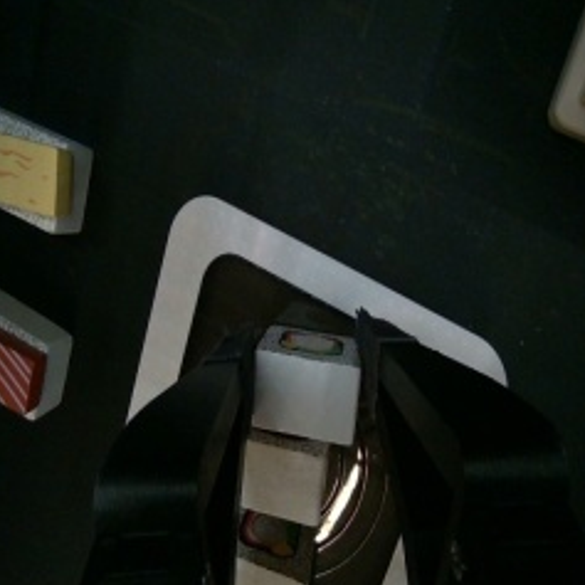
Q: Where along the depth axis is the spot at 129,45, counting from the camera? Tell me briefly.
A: That's 8.0 inches.
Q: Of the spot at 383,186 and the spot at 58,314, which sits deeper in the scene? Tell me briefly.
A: The more distant is the spot at 58,314.
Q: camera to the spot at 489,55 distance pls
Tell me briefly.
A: 6.6 inches, roughly.
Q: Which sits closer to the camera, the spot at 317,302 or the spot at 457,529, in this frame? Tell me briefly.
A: The spot at 457,529, it seems.
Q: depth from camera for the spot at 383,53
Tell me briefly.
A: The depth is 6.9 inches.
